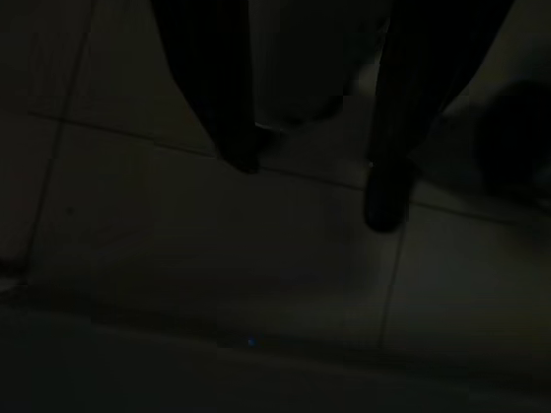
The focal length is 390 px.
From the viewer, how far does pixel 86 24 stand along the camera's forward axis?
2.074ft

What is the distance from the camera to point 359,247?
0.659 meters

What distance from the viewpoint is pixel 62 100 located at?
24.49 inches

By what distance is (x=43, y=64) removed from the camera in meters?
0.623

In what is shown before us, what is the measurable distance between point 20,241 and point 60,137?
176 millimetres

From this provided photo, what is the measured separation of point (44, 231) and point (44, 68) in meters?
0.259

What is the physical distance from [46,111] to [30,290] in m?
0.281

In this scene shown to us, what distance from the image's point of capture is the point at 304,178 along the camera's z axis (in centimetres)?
65.0

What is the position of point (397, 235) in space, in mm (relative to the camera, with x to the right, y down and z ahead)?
(210, 50, 669)

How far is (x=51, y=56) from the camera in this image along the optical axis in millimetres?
625

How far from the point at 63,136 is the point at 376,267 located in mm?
556

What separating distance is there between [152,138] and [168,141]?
0.025 meters

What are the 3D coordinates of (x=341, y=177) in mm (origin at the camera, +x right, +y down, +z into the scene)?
(110, -48, 657)

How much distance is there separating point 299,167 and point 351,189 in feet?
0.317

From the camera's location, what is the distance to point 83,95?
628 millimetres

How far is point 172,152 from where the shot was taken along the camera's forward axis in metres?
0.631

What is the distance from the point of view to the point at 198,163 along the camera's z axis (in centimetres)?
63.5

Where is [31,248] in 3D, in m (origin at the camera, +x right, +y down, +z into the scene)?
(-0.379, 0.066, 0.604)
